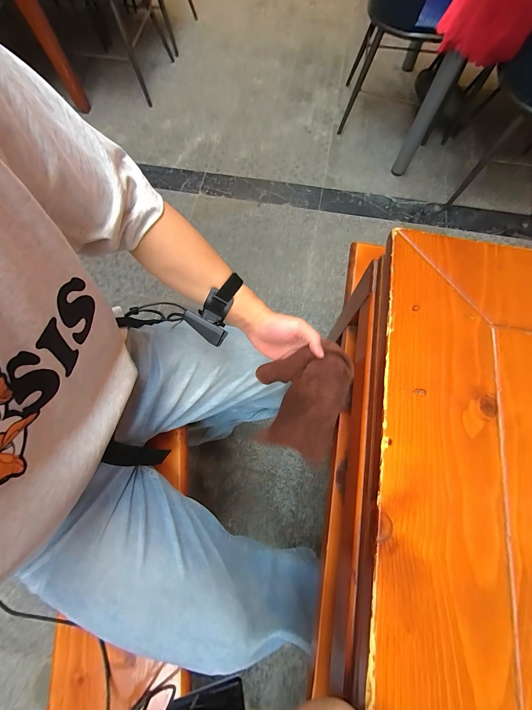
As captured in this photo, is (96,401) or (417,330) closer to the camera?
(417,330)

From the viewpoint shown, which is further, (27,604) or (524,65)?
(524,65)

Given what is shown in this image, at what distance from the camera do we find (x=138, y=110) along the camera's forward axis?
5.154 feet

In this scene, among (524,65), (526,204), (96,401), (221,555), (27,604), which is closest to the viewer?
(96,401)

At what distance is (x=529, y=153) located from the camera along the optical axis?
1329mm

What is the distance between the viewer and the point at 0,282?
217mm

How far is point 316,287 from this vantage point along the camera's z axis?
1209mm

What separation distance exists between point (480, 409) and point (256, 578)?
502 mm

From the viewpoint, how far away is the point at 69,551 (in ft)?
1.252

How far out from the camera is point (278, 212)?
128.4 cm

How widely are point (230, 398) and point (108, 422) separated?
22.7 cm

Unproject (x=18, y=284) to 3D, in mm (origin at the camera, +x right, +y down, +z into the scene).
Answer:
(-203, -58, 227)

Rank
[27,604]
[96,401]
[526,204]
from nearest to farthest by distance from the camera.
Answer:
1. [96,401]
2. [27,604]
3. [526,204]

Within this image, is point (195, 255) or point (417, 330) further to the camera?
point (195, 255)

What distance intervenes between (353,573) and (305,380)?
0.233 meters

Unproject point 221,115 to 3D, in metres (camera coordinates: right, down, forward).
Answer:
(-0.234, -1.261, 1.458)

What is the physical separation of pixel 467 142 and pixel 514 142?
193 mm

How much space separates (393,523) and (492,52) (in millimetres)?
1565

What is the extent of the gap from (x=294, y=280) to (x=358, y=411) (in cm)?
91.8

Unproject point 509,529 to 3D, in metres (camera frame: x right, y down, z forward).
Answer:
(0.227, 0.162, 0.257)

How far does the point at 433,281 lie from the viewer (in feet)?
1.104

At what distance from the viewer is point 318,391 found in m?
0.416

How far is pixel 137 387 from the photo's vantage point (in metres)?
0.455
